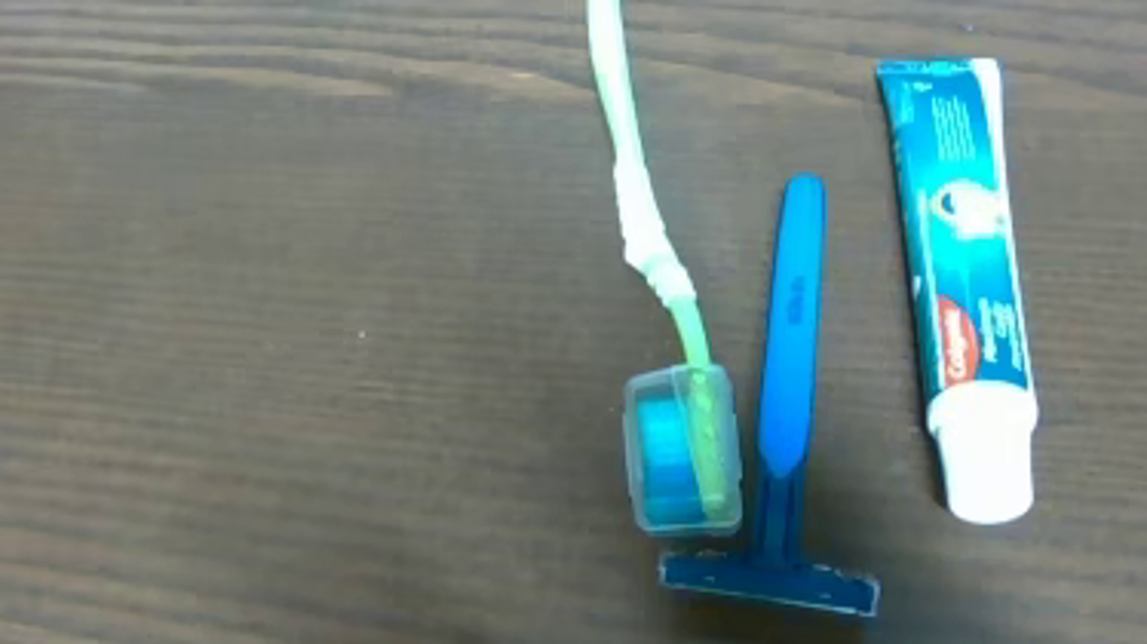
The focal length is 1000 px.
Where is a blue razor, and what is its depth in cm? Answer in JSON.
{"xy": [762, 575], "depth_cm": 19.5}
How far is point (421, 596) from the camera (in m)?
0.206
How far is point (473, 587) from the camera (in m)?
0.207
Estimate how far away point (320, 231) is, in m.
0.263
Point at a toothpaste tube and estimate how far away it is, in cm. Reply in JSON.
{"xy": [939, 90], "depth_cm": 25.6}
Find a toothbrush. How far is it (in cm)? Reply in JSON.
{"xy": [645, 243], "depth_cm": 25.1}
